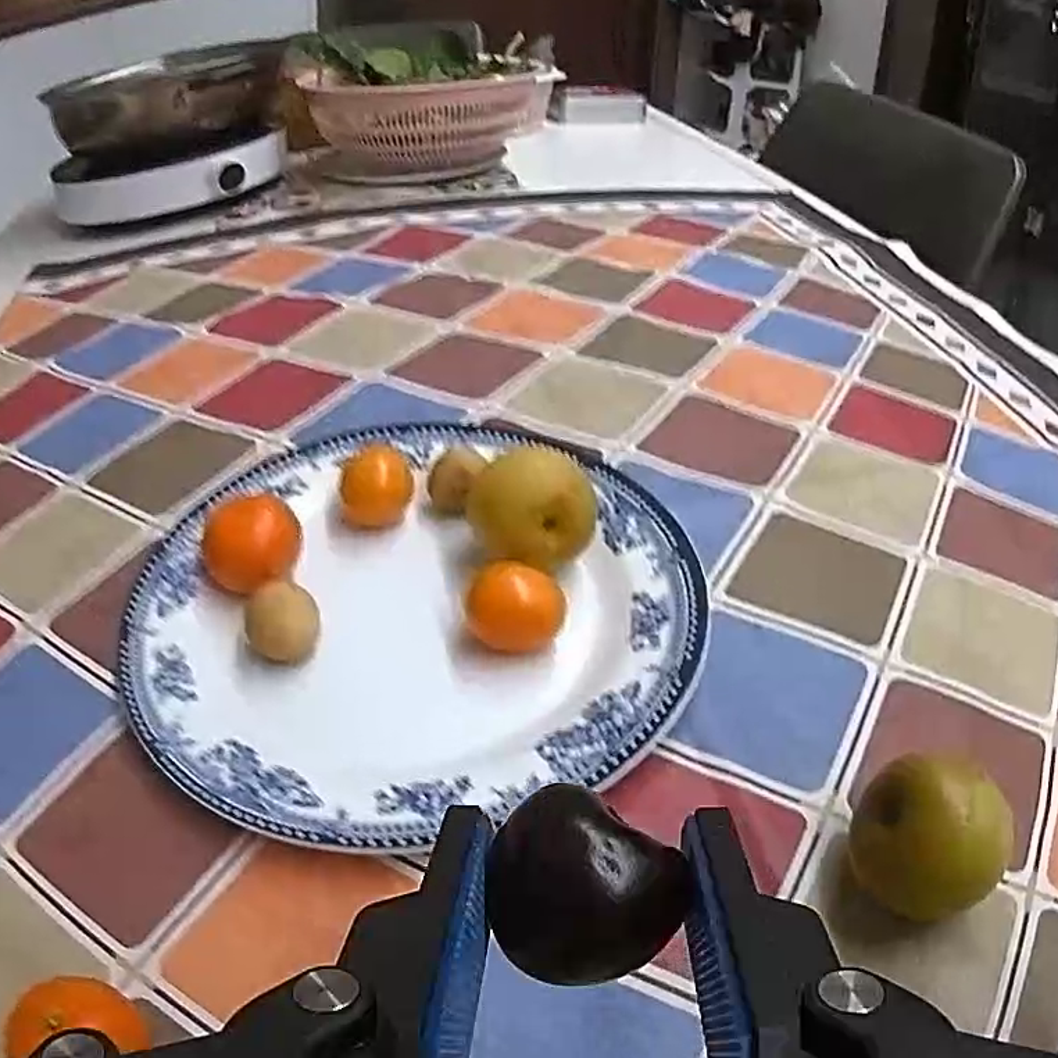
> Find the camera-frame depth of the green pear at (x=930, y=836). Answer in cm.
20.9
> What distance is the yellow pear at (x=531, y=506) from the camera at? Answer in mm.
305
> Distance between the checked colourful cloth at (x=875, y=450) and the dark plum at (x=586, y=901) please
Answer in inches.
14.5
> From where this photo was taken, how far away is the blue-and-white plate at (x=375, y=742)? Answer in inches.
10.5
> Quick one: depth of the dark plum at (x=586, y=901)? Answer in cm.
10.7
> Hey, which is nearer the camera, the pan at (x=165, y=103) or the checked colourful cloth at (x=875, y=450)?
checked colourful cloth
